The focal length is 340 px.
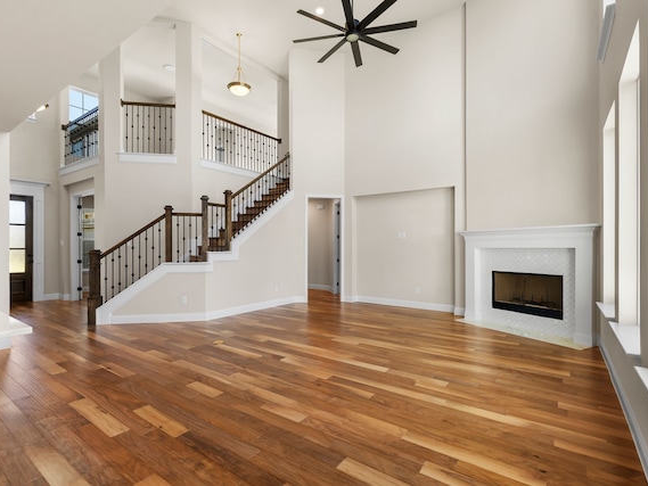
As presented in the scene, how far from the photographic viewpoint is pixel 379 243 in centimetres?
679

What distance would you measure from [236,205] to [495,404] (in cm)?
600

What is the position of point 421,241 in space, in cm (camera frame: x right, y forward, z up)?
(179, 626, 2)

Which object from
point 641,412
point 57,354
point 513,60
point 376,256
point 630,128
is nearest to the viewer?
point 641,412

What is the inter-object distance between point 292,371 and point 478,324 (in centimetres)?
310

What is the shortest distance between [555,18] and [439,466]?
5.66 metres

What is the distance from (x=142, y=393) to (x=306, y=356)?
1504 mm

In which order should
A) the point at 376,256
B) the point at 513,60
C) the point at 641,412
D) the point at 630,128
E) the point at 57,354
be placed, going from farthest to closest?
1. the point at 376,256
2. the point at 513,60
3. the point at 57,354
4. the point at 630,128
5. the point at 641,412

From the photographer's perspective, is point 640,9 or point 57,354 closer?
point 640,9

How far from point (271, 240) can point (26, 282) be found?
5604 mm

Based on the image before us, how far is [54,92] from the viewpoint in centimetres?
290

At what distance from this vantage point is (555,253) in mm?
4390

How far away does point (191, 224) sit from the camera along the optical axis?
269 inches

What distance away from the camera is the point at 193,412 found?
91.4 inches

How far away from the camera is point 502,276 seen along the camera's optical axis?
507cm

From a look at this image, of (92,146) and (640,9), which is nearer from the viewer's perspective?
(640,9)

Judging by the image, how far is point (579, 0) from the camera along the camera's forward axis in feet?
14.6

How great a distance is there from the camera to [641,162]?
1830 millimetres

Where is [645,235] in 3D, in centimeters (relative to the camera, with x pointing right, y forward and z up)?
(166, 178, 4)

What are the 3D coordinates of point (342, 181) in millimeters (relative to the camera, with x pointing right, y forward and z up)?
(379, 7135, 1285)

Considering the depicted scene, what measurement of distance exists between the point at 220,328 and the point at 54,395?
224 cm

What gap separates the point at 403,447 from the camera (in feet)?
6.29

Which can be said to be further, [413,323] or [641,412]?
[413,323]
